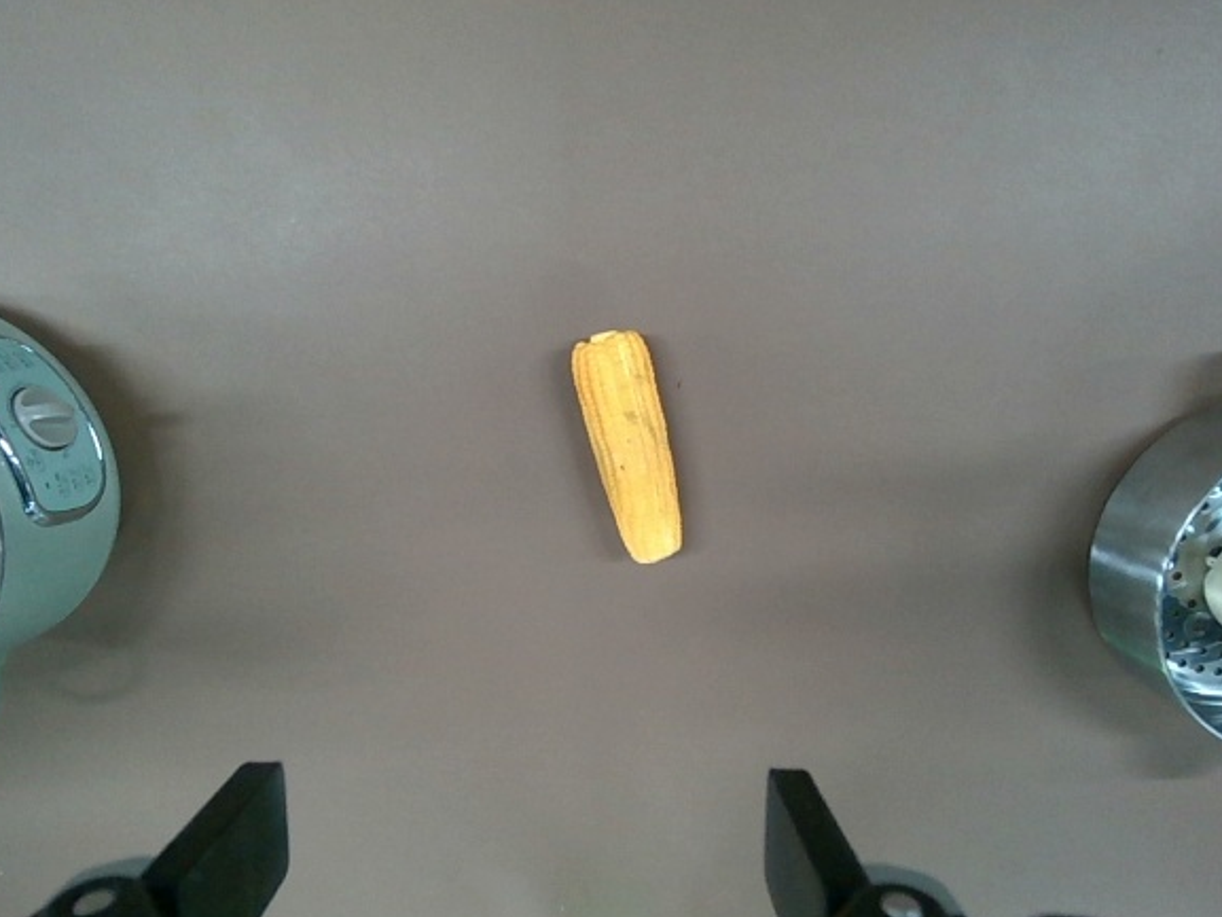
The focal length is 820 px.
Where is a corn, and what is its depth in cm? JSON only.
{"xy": [613, 365], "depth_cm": 51.5}
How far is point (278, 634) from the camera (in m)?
0.609
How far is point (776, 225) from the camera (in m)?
0.534
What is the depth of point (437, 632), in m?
0.606
